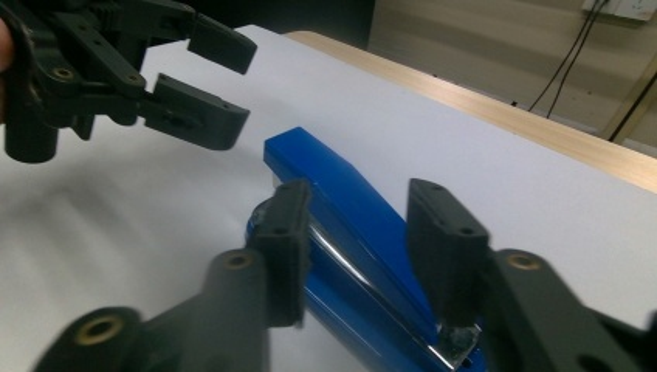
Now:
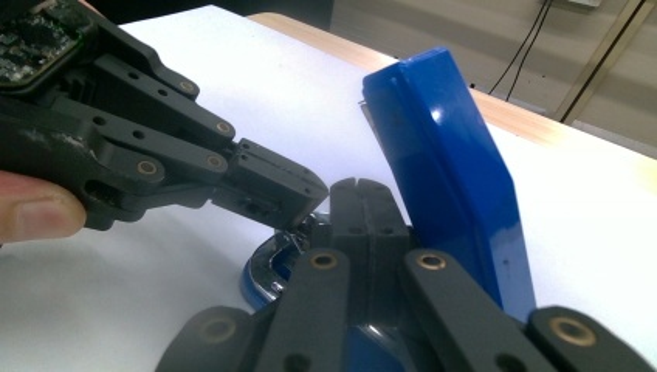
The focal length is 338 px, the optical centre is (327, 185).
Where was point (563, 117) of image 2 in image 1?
[612, 135]
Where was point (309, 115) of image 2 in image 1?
[322, 114]
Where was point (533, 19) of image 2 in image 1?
[576, 35]
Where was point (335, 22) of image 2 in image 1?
[373, 41]
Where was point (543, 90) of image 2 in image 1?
[588, 107]
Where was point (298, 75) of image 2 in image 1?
[318, 81]
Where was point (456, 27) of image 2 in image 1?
[494, 44]
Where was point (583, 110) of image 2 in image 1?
[635, 129]
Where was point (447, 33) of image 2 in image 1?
[485, 50]
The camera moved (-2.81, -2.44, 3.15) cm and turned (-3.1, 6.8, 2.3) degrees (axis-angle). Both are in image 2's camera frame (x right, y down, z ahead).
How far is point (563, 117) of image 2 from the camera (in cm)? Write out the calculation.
Match in image 1: (612, 135)
Lens distortion: small
With the camera's turn undone = (612, 135) rotated by (3.1, -6.8, -2.3) degrees = (549, 111)
Disparity in x = 549 - 563 = -14 px
Pixels from centre = 549 - 327 = 222 px
Depth = (focal length · move right - pixels from centre · move ahead) / disparity = (338 · (-2.81) - 222 · 3.15) / (-14) = (-949.78 - 699.3) / (-14) = -1649.08 / (-14) = 117.8 cm
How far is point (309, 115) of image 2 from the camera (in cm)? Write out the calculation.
Match in image 1: (322, 114)
Lens distortion: small
With the camera's turn undone = (322, 114) rotated by (3.1, -6.8, -2.3) degrees = (278, 95)
Disparity in x = 278 - 309 = -31 px
Pixels from centre = 278 - 327 = -49 px
Depth = (focal length · move right - pixels from centre · move ahead) / disparity = (338 · (-2.81) - (-49) · 3.15) / (-31) = (-949.78 - (-154.35)) / (-31) = -795.43 / (-31) = 25.7 cm
